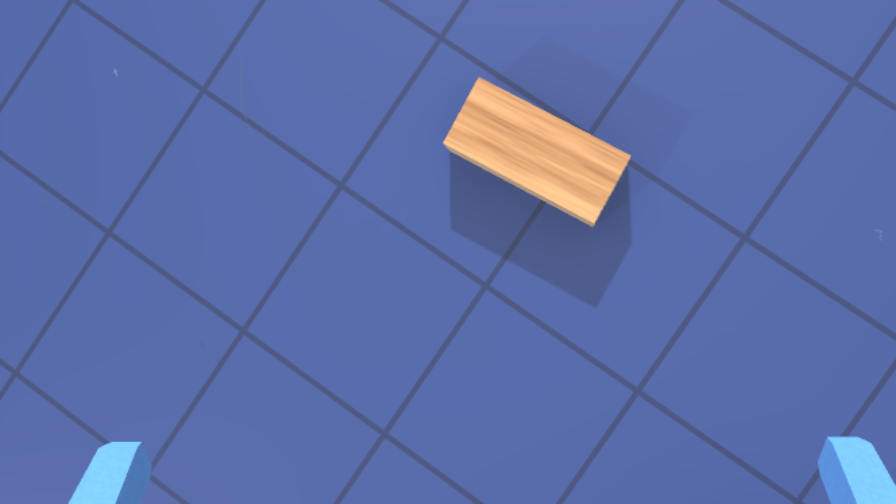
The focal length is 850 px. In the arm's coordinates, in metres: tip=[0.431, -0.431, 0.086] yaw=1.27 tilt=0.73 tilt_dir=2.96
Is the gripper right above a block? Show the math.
Block: pixel (536, 152)
Where the gripper would land if lowered straight down: (524, 384)
Gap right in the image ≈ 0.004 m
Gap up in the image ≈ 0.057 m
Image right, in the arm's axes = (cos(yaw), sin(yaw)) = (cos(1.27), sin(1.27)) = (0.296, 0.955)
Image up, in the arm's axes = (-sin(yaw), cos(yaw)) = (-0.955, 0.296)
Move = gap right × image right + gap up × image up = 0.004 × (0.296, 0.955) + 0.057 × (-0.955, 0.296) = (-0.053, 0.021) m
Goal = tip + move = (0.431, -0.431) + (-0.053, 0.021) = (0.378, -0.410) m
Length of the move = √((-0.053)² + 0.021²) = 0.057 m
Lined up (within 0.02 m)? 0.057 ≥ 0.02, so no
